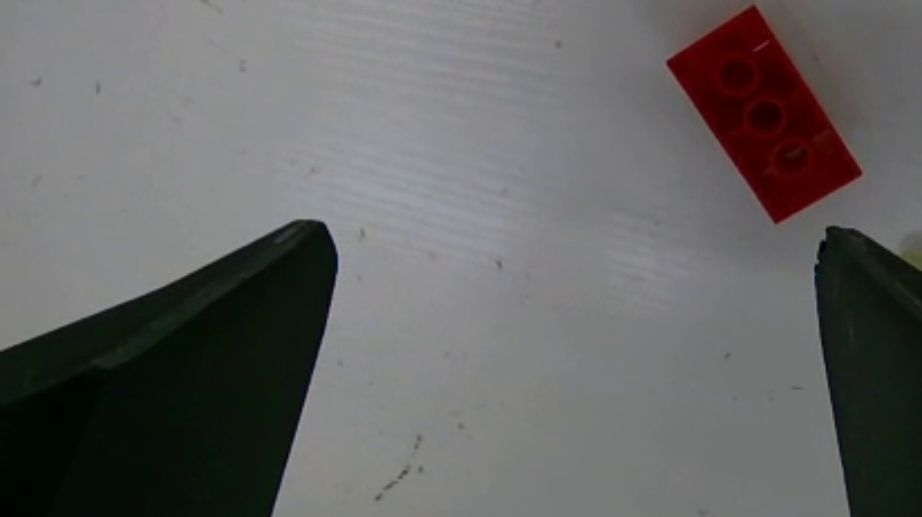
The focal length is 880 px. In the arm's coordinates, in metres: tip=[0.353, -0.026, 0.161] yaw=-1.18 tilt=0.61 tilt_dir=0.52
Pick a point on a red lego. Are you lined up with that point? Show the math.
Red lego: pixel (764, 113)
Spot straight below the gripper: (618, 74)
Offset right in the image: about 0.047 m
Offset up in the image: about -0.007 m
Image right, in the arm's axes = (cos(yaw), sin(yaw)) = (cos(-1.18), sin(-1.18)) = (0.381, -0.925)
Image up, in the arm's axes = (-sin(yaw), cos(yaw)) = (0.925, 0.381)
Move = offset right * image right + offset up * image up = 0.047 * (0.381, -0.925) + (-0.007) * (0.925, 0.381) = (0.011, -0.046) m
New position = tip + move = (0.353, -0.026) + (0.011, -0.046) = (0.364, -0.072) m
Distance to move = sqrt(0.011^2 + (-0.046)^2) = 0.047 m
Lined up (within 0.02 m)? 0.047 >= 0.02, so no
